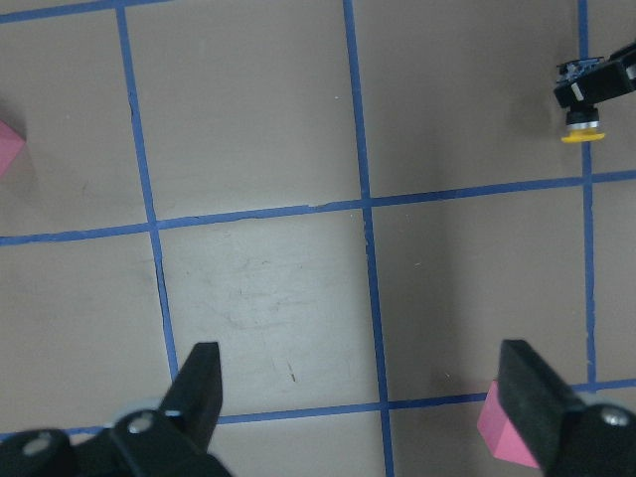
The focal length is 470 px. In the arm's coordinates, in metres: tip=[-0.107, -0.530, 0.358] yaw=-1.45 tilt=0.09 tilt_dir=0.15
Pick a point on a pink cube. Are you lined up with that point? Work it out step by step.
Pink cube: at (504, 442)
Spot straight below the gripper: (345, 235)
Offset right in the picture ≈ 0.162 m
Offset up in the picture ≈ -0.213 m
Picture right, in the arm's axes = (cos(yaw), sin(yaw)) = (cos(-1.45), sin(-1.45)) = (0.121, -0.993)
Picture up, in the arm's axes = (-sin(yaw), cos(yaw)) = (0.993, 0.121)
Move = offset right × picture right + offset up × picture up = 0.162 × (0.121, -0.993) + (-0.213) × (0.993, 0.121) = (-0.192, -0.187) m
Target = tip + move = (-0.107, -0.530) + (-0.192, -0.187) = (-0.299, -0.717) m
Distance to move = √((-0.192)² + (-0.187)²) = 0.268 m
Lined up (within 0.02 m)? 0.268 ≥ 0.02, so no
